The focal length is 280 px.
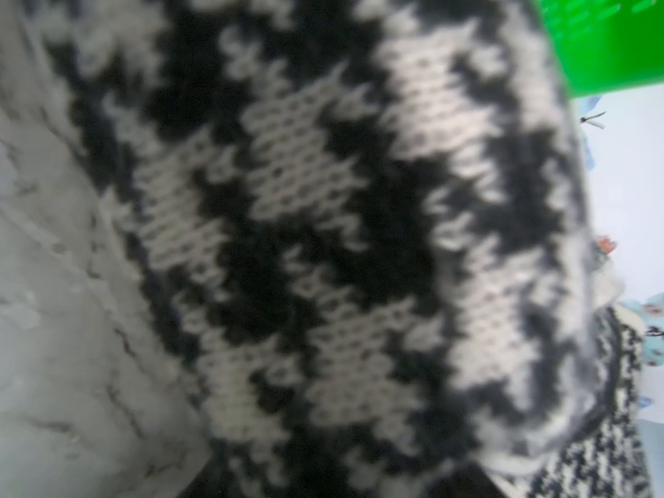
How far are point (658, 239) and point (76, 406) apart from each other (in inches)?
25.72

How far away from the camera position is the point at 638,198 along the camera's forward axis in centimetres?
41.1

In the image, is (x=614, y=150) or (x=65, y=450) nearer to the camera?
(x=65, y=450)

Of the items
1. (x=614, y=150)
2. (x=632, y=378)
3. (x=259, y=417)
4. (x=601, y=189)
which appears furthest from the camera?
(x=601, y=189)

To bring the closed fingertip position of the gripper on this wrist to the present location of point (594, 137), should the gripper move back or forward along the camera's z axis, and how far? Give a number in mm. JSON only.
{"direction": "forward", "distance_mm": 321}

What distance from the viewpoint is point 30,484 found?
61 millimetres

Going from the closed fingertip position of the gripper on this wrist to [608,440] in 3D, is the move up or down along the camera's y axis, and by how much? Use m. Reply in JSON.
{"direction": "down", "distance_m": 0.066}

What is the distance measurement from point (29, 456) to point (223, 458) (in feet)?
0.139

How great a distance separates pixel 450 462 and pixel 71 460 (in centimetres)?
8.5

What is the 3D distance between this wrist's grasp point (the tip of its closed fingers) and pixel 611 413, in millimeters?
217

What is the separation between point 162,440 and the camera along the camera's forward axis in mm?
76

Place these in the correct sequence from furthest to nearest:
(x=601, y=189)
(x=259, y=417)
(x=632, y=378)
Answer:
(x=601, y=189) → (x=632, y=378) → (x=259, y=417)

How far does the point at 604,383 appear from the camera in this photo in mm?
189

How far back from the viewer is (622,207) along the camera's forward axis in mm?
427

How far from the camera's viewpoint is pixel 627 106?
1.245 feet

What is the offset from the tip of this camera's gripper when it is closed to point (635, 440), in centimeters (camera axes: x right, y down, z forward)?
(22.9, 8.4, 11.4)

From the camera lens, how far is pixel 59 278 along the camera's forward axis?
6.5 cm

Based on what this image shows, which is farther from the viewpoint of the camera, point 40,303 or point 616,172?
point 616,172

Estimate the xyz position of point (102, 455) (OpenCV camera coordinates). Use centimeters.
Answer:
(-5.7, 4.7, 6.9)

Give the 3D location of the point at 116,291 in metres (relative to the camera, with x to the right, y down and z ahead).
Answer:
(-0.055, 0.010, 0.071)

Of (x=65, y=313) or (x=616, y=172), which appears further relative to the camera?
(x=616, y=172)

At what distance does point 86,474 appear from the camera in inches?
2.63

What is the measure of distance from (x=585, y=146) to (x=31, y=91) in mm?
598

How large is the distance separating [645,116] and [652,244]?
179mm

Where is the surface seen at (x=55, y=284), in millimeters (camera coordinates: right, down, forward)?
(-64, 8, 64)

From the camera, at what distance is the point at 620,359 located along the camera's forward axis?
0.212m
